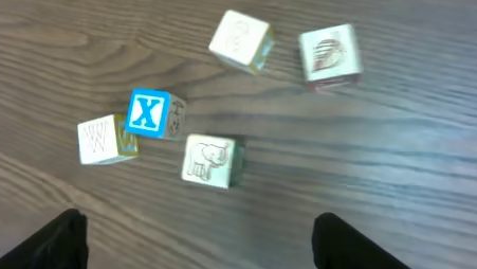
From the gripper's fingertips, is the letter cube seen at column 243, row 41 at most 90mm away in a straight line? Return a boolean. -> false
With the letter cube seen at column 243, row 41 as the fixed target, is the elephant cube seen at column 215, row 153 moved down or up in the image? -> up
